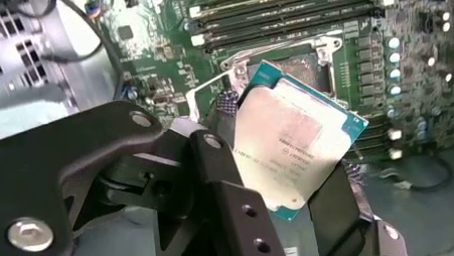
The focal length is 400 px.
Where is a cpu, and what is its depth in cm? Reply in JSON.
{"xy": [291, 144], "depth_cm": 14.4}
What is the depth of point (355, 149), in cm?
37.5
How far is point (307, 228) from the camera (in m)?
0.328
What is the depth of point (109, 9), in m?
0.320
